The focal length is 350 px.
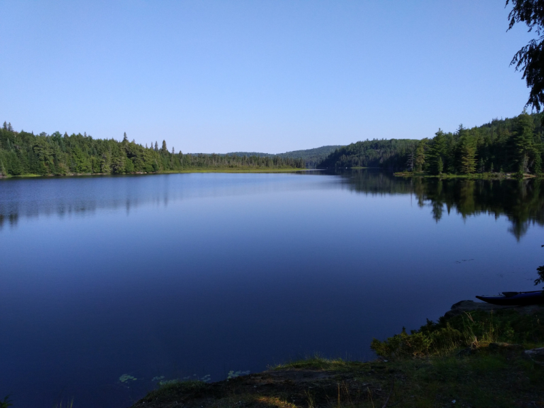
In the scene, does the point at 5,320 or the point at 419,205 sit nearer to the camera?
the point at 5,320

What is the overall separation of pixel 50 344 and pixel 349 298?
7.88 meters

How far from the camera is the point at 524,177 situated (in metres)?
61.1

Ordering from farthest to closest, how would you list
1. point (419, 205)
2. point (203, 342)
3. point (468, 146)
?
point (468, 146) → point (419, 205) → point (203, 342)

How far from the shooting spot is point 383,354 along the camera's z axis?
6.75 m

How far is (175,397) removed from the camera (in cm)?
543

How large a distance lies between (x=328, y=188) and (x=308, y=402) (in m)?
49.4

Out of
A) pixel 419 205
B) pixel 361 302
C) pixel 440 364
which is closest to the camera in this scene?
pixel 440 364

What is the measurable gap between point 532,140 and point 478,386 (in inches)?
2736

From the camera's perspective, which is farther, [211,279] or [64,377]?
[211,279]

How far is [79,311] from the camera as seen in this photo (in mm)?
9672

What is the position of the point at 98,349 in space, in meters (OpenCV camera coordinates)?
(-3.89, 3.26, 7.79)

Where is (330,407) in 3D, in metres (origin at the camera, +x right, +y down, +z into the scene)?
(0.76, 2.65, 4.50)

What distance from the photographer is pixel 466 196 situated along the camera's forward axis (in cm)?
3641

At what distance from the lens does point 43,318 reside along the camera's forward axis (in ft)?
30.4

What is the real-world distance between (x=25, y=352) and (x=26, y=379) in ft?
3.65

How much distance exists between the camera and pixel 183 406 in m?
5.07

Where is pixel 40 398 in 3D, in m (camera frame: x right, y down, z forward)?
(-4.15, 3.49, 6.21)

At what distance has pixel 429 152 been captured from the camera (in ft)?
257

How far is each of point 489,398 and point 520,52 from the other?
635 centimetres

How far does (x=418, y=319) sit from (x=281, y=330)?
3.74 meters

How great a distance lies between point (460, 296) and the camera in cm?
1071

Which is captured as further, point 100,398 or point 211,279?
point 211,279
